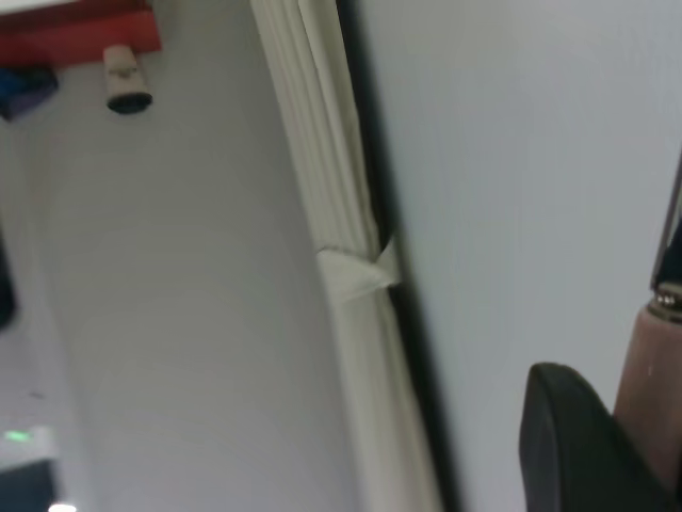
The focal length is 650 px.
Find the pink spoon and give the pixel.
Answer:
(650, 384)

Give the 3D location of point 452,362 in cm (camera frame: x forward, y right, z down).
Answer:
(104.3, 16.6, 15.7)

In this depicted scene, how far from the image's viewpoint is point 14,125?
4.198ft

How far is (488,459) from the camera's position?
980 millimetres

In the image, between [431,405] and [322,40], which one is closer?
[322,40]

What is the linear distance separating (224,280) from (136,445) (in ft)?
1.268

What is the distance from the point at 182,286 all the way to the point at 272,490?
0.483m

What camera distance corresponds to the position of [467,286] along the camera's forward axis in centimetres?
91.1

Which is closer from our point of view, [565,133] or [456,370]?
[565,133]

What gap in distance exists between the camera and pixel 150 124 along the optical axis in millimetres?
1320

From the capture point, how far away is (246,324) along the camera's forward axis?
54.45 inches

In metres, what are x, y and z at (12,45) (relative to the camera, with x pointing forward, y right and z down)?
(1.159, -0.591, -0.385)

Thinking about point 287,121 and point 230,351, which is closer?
point 287,121

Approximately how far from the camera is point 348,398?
1228 millimetres

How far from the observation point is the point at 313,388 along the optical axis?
1.420 meters

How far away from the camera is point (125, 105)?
1250mm

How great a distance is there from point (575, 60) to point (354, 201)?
581mm

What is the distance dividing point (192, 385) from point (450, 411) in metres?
0.562
